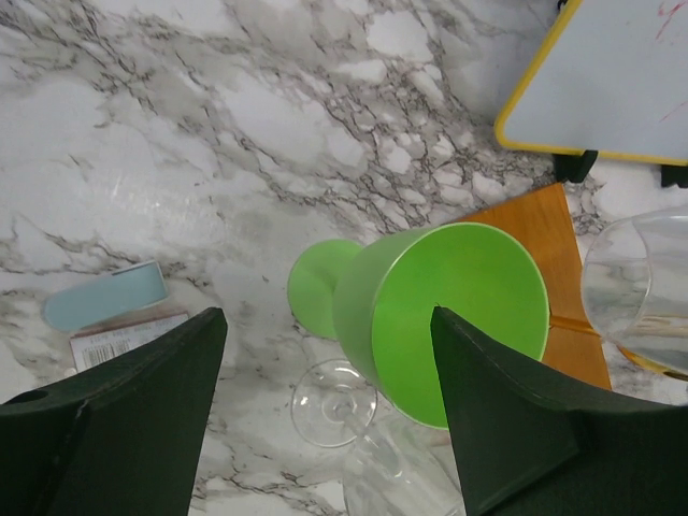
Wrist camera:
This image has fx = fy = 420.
sideways alignment to the pale blue eraser at (118, 292)	12.4 cm left
the whiteboard at (603, 88) lateral position vs fingertips	20.0 cm right
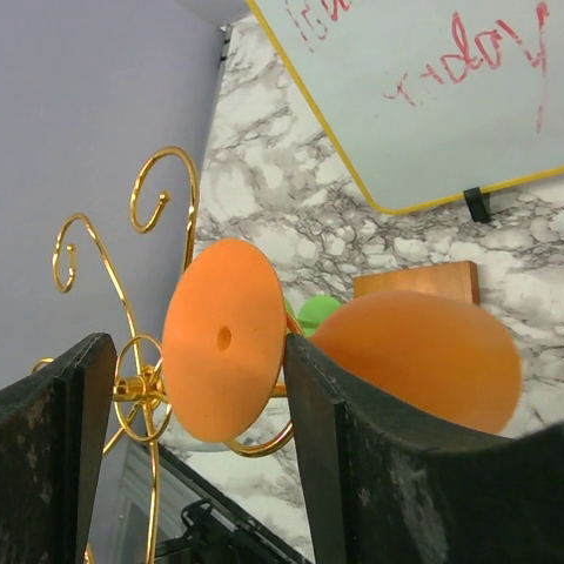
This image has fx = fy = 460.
sideways alignment to the whiteboard at (440, 99)	19.0 cm right
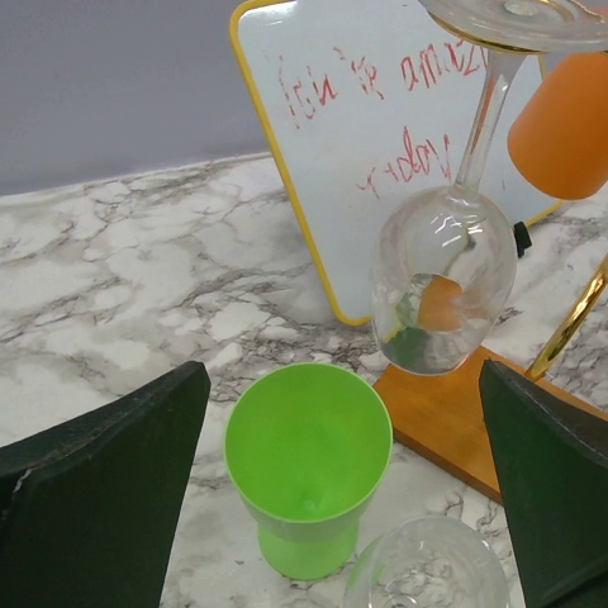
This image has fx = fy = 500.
sideways alignment to the whiteboard at (366, 91)	0.7 cm right
